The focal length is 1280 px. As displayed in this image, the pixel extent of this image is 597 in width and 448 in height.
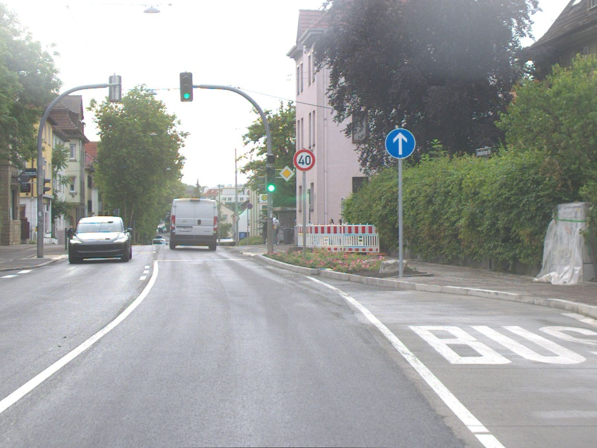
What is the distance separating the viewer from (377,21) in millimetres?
45349

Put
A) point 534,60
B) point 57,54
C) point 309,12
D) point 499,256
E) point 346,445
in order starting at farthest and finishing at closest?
point 309,12 → point 57,54 → point 534,60 → point 499,256 → point 346,445

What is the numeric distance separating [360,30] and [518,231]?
74.7 ft

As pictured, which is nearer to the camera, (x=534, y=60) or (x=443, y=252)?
(x=443, y=252)

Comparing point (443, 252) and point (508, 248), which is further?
point (443, 252)

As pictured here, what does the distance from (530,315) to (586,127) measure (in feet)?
22.3

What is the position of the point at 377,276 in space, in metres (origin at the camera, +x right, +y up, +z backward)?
(1.60, -1.06, -25.98)

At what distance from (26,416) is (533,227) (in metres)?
18.0

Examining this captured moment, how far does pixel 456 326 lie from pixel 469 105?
87.1 feet

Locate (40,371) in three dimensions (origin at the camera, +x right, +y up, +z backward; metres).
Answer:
(-2.36, -1.34, -11.70)

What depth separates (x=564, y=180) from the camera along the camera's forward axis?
24.4 metres

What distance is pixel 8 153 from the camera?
65579 millimetres

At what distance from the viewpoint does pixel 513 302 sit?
67.1 feet

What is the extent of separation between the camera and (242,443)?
26.7 ft

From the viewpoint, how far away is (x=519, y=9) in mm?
42508

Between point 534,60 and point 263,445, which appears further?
point 534,60

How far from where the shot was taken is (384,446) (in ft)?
26.9

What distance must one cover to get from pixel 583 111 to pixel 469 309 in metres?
6.79

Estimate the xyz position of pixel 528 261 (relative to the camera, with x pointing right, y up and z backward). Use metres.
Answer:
(4.83, -0.78, -26.93)

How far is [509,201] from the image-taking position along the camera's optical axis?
26861mm

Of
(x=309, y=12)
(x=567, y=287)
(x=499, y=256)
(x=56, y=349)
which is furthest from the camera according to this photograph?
(x=309, y=12)

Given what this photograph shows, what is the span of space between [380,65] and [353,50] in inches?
74.2

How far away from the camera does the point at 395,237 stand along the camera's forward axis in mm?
41132
